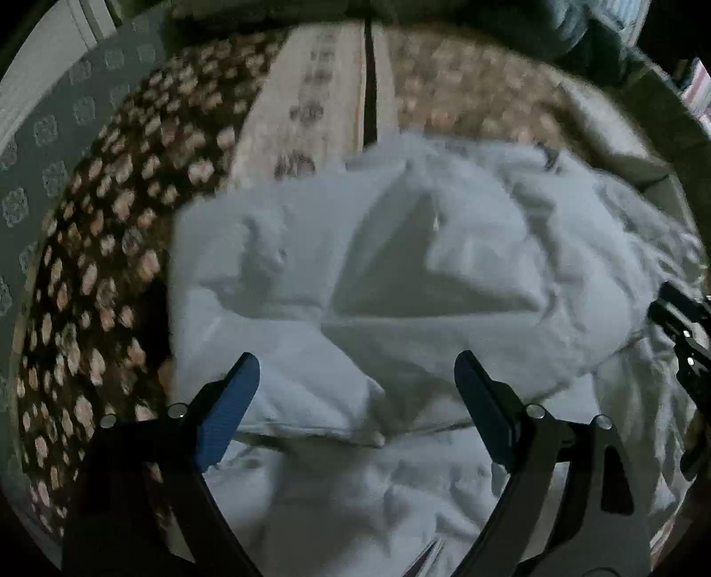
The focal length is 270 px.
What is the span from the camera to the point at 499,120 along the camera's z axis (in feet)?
0.95

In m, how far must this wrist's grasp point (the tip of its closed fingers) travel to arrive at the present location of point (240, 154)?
0.27

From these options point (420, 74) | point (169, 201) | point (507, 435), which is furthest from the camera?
point (420, 74)

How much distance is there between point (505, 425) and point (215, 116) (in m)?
0.46

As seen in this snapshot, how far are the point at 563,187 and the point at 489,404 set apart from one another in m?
0.23

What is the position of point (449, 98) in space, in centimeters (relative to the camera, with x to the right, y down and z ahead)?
(13.4, -26.0, 30.6)

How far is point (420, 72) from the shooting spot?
0.34 metres

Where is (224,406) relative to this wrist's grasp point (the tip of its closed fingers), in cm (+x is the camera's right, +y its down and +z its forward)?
(-4.3, 0.6, -5.5)

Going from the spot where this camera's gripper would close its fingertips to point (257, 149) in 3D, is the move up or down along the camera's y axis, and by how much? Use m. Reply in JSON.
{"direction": "up", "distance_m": 0.191}

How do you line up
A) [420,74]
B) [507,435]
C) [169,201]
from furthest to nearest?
[420,74]
[169,201]
[507,435]

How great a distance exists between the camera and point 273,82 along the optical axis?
33.8cm

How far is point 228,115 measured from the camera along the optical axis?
0.31 m

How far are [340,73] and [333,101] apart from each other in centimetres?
9.1

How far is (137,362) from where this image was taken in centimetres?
20.4

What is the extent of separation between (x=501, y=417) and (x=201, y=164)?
372 mm

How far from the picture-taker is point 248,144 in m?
0.28

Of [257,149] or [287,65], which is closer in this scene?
[257,149]

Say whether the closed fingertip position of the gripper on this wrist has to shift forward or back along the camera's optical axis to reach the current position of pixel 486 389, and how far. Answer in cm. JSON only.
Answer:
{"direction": "back", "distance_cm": 5.1}

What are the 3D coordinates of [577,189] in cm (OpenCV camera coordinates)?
(21.8, -9.0, 18.8)

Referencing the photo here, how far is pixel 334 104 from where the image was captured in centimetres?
30.4

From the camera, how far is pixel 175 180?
0.28 meters

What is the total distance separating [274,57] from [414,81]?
0.28 m

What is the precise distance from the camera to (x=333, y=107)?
0.30 metres

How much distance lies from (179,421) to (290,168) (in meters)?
0.26

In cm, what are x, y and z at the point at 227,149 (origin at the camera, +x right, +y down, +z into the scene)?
(-15.9, -16.5, 28.6)

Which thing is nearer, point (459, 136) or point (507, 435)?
point (507, 435)
